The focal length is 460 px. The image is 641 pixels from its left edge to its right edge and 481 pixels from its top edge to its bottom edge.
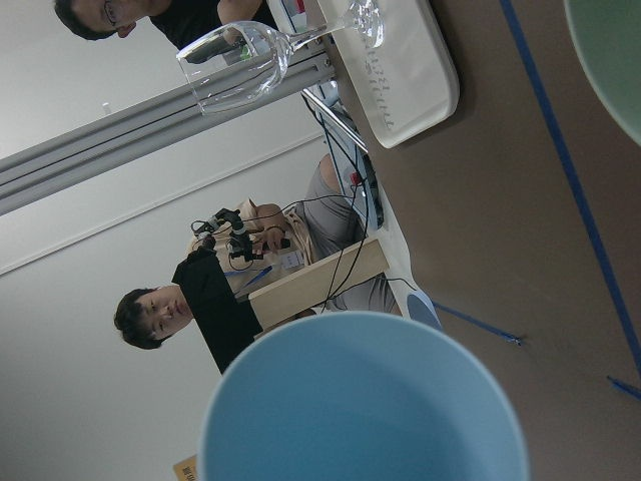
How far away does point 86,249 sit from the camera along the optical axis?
8.118ft

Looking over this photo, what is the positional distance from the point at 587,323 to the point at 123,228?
2.484 m

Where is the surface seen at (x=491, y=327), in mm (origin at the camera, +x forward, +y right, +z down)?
(537, 197, 98)

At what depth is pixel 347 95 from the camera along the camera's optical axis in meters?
0.649

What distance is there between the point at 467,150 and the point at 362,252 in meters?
0.885

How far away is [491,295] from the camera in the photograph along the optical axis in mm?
500

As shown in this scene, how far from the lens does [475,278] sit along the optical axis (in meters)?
0.521

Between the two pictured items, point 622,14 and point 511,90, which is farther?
point 511,90

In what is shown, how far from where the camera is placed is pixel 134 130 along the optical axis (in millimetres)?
596

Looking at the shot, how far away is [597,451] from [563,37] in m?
0.374

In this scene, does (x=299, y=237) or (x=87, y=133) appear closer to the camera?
(x=87, y=133)

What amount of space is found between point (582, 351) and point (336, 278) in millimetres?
926

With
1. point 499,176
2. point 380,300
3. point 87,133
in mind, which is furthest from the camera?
point 380,300

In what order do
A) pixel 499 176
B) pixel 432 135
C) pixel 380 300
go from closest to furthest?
pixel 499 176
pixel 432 135
pixel 380 300

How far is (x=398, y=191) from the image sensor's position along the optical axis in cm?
63.4

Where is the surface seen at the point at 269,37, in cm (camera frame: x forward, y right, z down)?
(44.7, -4.9, -19.7)

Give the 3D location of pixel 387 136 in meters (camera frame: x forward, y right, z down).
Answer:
(0.561, 0.080, -0.127)

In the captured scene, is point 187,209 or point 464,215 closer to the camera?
point 464,215

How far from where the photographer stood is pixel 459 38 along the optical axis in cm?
35.3

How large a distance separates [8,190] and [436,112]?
0.511m

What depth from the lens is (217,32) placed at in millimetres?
430

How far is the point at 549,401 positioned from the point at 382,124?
35.8 cm

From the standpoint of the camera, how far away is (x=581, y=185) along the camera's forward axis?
0.984ft
